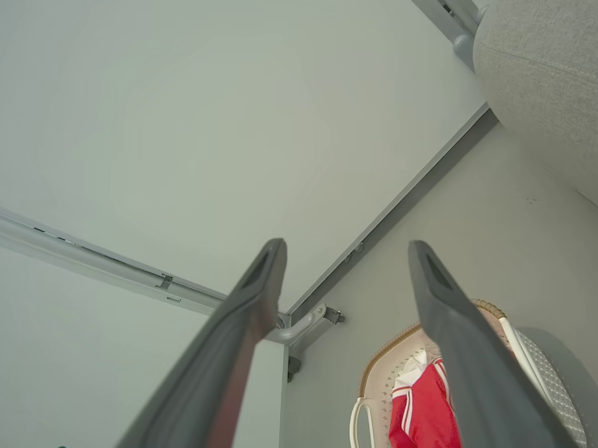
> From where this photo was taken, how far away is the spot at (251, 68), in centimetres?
65.2 centimetres, roughly.
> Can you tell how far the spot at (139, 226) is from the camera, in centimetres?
It's about 89.5 centimetres away.
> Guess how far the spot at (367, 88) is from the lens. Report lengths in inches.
It's 26.2 inches away.
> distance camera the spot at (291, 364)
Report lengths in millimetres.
It's roughly 1015 millimetres from the lens.
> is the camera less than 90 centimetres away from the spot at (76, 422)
Yes
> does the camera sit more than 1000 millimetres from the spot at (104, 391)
No
